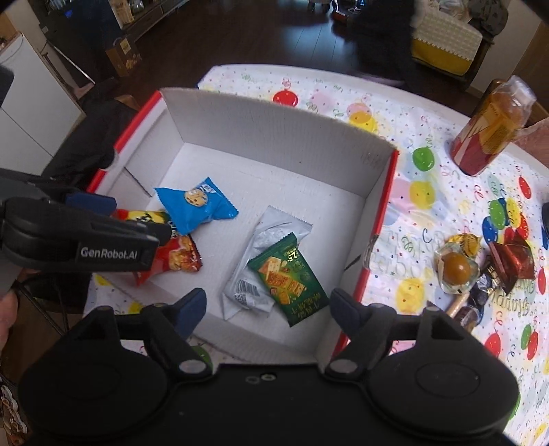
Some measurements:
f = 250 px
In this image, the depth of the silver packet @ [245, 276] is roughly 25.6 cm.
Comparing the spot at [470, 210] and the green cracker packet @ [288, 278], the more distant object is the spot at [470, 210].
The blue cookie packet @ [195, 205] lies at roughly 26.7 cm from the camera.
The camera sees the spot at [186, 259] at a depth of 27.7 cm.
